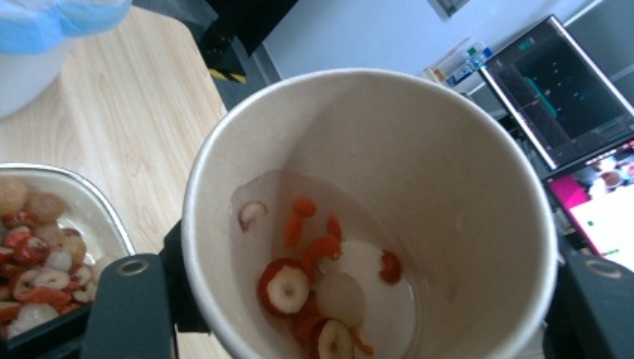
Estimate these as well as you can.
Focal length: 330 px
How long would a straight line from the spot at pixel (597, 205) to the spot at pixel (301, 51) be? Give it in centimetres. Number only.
151.7

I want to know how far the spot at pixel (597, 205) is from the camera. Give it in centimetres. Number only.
132.1

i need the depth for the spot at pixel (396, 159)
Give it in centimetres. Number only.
11.2

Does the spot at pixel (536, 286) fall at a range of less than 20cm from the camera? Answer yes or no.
Yes

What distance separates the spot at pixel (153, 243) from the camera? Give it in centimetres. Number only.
35.9

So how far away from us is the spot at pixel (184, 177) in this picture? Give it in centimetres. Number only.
43.1

